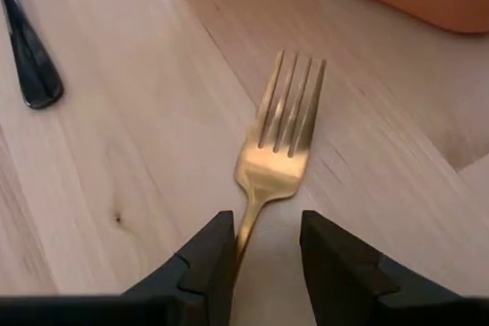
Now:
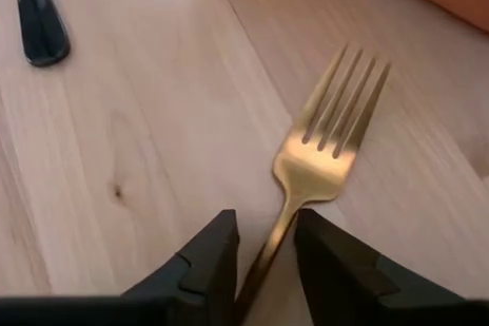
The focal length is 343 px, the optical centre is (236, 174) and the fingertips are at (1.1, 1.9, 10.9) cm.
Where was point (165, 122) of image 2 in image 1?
[155, 149]
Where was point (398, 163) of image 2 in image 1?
[374, 160]
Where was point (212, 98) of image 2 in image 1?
[196, 120]
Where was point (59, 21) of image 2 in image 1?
[51, 64]
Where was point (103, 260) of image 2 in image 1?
[111, 282]
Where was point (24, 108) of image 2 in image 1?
[27, 147]
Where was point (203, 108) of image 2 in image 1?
[189, 130]
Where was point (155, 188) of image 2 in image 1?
[151, 211]
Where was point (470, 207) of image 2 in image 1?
[448, 198]
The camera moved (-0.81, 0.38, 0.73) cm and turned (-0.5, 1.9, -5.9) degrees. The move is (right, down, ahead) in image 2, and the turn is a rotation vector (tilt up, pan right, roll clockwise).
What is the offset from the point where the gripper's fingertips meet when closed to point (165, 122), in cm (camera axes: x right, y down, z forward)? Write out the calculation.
Same point in image 1: (155, 149)
Lens distortion: small
Corrected for the turn = (155, 149) rotated by (0.5, -1.9, 5.9) degrees = (146, 137)
Parallax in x = 146 - 165 = -19 px
Pixels from centre = 146 - 236 = -90 px
Depth = (focal length * move right - pixels from centre * move ahead) / parallax = (343 * (-0.81) - (-90) * 0.73) / (-19) = (-277.83 - (-65.7)) / (-19) = -212.13 / (-19) = 11.2 cm
Right of the camera = (x - centre x) * depth / focal length = (165 - 236) * 11.2 / 343 = -2.3 cm
Down from the camera = (y - centre y) * depth / focal length = (122 - 174) * 11.2 / 343 = -1.7 cm
Offset = (right, down, depth) - fingertips = (-2.3, -1.7, 11.2) - (1.1, 1.9, 10.9) = (-3.4, -3.6, 0.3) cm
Between the fingers? no
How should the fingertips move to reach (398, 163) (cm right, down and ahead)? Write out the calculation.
Same point in image 1: (374, 160)
Lens distortion: small
Corrected for the turn = (374, 160) rotated by (0.5, -1.9, 5.9) degrees = (362, 171)
Parallax in x = 362 - 398 = -36 px
Pixels from centre = 362 - 236 = 126 px
Depth = (focal length * move right - pixels from centre * move ahead) / parallax = (343 * (-0.81) - 126 * 0.73) / (-36) = (-277.83 - 91.98) / (-36) = -369.81 / (-36) = 10.3 cm
Right of the camera = (x - centre x) * depth / focal length = (398 - 236) * 10.3 / 343 = 4.9 cm
Down from the camera = (y - centre y) * depth / focal length = (163 - 174) * 10.3 / 343 = -0.3 cm
Offset = (right, down, depth) - fingertips = (4.9, -0.3, 10.3) - (1.1, 1.9, 10.9) = (3.8, -2.2, -0.6) cm
Between the fingers? no
